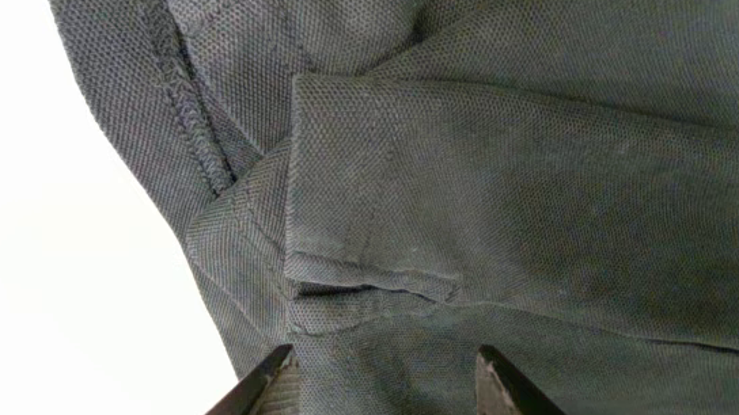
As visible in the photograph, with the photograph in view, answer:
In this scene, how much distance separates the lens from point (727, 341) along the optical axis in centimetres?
11.2

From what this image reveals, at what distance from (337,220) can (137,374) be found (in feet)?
0.316

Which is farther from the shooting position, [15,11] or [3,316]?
[3,316]

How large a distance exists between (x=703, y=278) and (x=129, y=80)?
143mm

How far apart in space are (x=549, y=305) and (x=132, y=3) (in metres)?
0.115

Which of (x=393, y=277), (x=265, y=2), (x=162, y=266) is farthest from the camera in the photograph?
(x=162, y=266)

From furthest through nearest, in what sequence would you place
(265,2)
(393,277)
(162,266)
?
(162,266), (393,277), (265,2)

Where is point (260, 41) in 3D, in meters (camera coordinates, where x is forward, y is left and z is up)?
(0.089, 0.022, 0.033)

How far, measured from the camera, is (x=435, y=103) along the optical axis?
9.2 cm

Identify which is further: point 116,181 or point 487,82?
point 116,181

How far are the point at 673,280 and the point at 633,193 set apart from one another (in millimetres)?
29

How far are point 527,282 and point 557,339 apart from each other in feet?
0.083

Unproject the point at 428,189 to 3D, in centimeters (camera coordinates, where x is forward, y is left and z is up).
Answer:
(10.2, -1.4, 0.4)

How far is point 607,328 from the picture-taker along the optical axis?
0.114 m

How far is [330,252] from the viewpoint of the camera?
0.105m

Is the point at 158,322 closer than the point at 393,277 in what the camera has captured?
No

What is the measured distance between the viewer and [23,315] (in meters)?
0.135

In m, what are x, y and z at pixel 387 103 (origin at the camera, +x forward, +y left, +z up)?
(0.092, -0.004, 0.022)

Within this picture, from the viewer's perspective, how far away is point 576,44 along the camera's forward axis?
9.1 centimetres

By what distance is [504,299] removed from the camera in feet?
0.365

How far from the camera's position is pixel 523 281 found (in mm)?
109

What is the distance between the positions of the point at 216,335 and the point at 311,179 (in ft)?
0.239

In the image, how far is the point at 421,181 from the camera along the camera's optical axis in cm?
10.0
